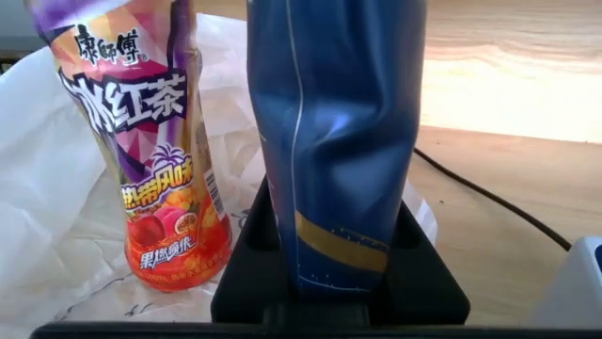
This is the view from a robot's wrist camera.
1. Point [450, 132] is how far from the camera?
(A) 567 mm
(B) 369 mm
B
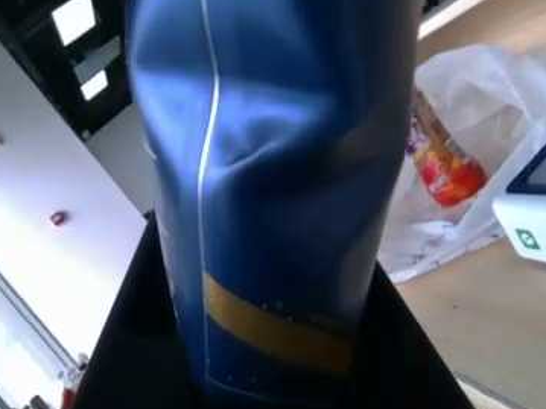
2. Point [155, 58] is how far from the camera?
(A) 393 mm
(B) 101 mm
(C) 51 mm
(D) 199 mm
C
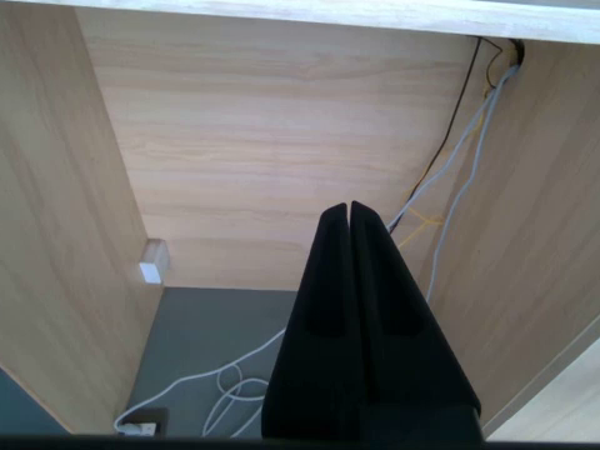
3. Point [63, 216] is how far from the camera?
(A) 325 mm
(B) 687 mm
B
